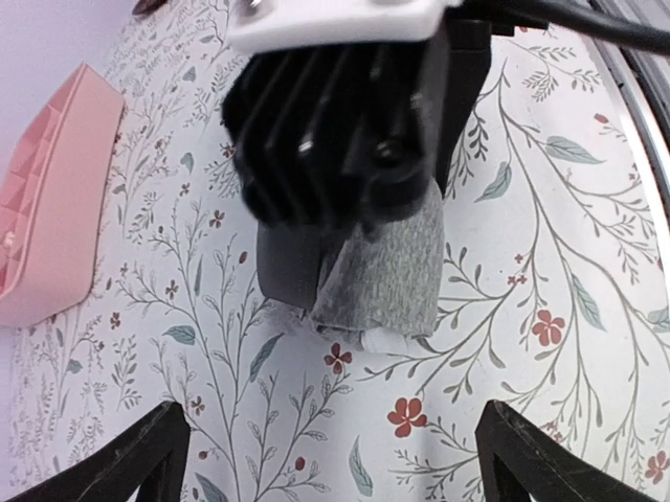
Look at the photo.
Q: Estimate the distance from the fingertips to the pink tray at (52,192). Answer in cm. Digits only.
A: 33.4
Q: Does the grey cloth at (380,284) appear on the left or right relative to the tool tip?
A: right
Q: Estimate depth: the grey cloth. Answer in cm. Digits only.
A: 13.4
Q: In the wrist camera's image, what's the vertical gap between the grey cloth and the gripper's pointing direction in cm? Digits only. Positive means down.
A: -1.6
